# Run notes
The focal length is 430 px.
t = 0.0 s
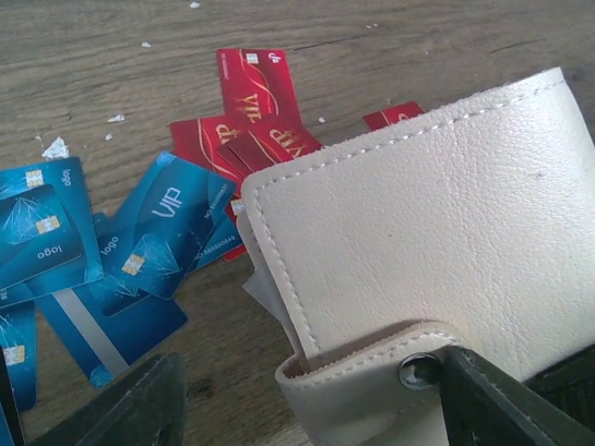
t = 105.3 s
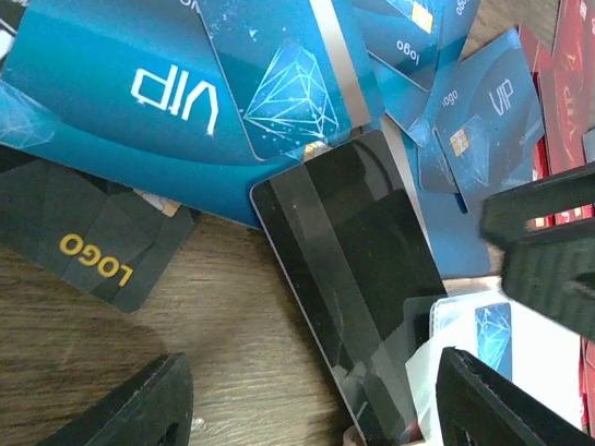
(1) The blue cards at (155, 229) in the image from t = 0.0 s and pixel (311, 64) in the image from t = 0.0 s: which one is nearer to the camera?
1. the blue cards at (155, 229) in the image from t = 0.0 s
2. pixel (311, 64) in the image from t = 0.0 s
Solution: 1.
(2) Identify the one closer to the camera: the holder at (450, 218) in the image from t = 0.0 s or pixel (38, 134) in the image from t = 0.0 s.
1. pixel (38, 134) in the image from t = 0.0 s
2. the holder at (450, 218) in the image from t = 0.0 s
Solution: 2.
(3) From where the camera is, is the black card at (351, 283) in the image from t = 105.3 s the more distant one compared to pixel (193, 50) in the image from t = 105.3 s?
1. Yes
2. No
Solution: 1.
